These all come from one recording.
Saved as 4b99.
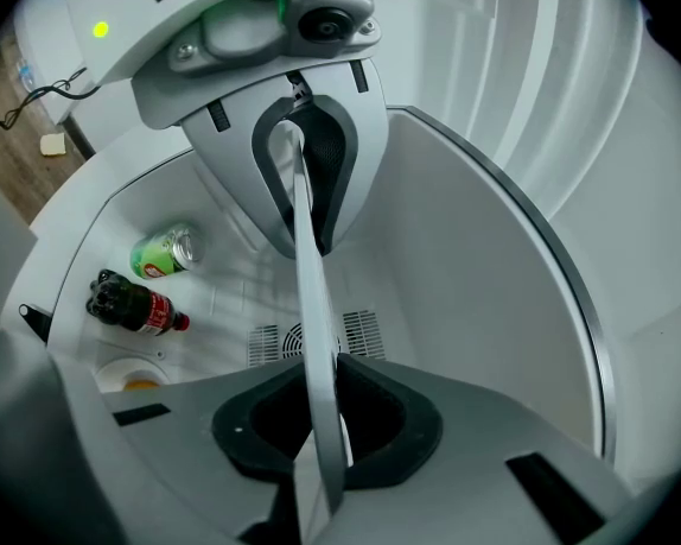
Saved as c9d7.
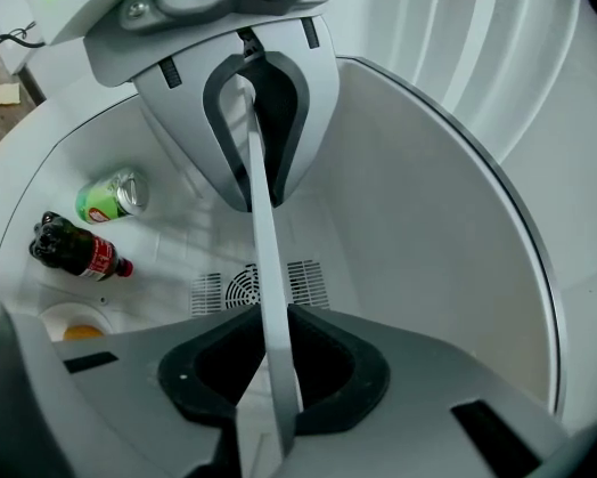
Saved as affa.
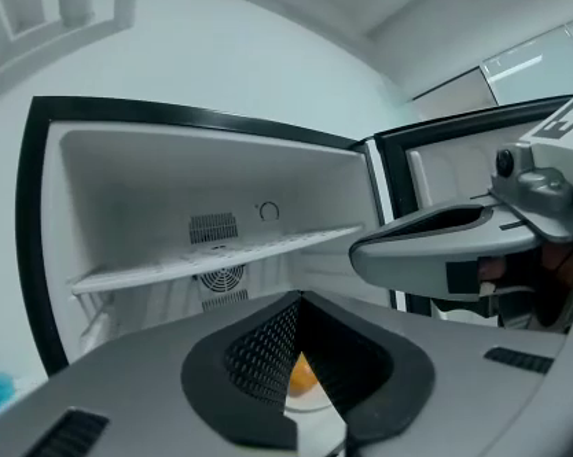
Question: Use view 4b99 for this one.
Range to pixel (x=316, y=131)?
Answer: 8.8 centimetres

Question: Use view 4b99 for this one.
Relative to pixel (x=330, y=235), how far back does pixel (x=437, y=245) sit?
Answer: 5.3 centimetres

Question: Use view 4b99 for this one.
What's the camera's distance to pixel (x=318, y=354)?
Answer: 7.4 centimetres

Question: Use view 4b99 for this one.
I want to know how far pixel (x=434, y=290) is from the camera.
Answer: 18.0 centimetres

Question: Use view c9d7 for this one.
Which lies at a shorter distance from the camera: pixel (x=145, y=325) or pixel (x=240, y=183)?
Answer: Pixel (x=240, y=183)

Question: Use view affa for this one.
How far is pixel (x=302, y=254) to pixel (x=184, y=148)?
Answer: 32.8 centimetres

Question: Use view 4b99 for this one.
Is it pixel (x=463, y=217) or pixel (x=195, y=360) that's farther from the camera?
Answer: Pixel (x=195, y=360)

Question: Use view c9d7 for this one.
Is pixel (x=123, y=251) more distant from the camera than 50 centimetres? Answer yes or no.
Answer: No

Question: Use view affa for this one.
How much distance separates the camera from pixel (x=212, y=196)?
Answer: 38.0 centimetres

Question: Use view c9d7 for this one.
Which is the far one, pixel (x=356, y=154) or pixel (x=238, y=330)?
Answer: Pixel (x=356, y=154)

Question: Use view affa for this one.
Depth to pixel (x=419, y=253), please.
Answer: 9.3 centimetres

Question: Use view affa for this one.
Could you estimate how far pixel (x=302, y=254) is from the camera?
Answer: 45.1 centimetres

